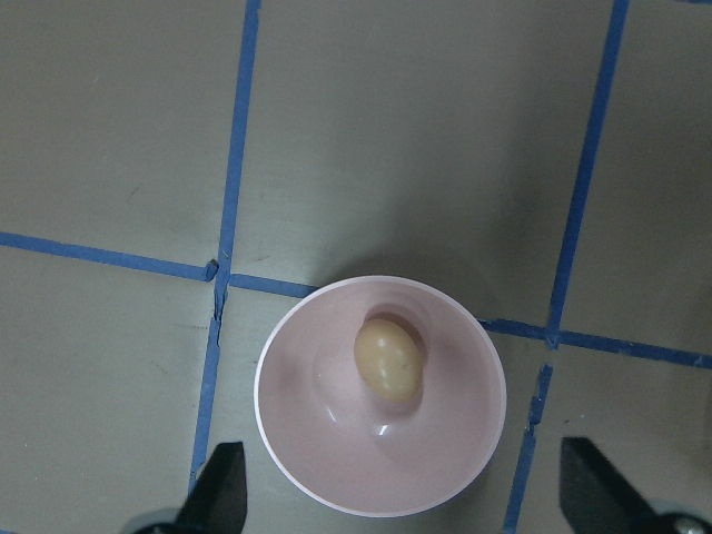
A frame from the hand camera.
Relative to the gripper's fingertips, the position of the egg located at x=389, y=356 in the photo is higher.
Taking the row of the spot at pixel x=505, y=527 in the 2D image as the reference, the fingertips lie above it.
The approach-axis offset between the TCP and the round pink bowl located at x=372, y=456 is 8 in.
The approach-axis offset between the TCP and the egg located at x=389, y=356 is 7 in.
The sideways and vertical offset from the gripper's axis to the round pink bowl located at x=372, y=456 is 0 in to the left and 4 in down.
